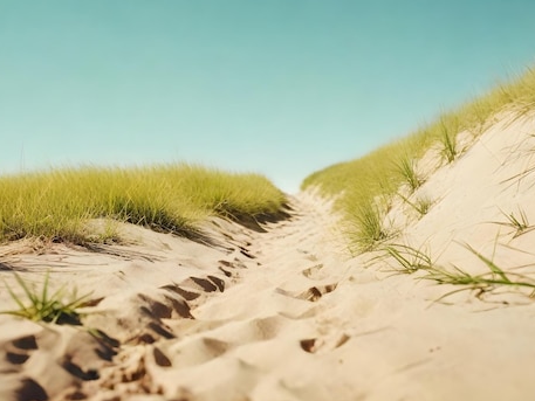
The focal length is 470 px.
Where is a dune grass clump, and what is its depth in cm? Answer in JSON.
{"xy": [46, 304], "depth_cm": 185.2}
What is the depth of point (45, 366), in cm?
155.3
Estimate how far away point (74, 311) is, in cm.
190.0
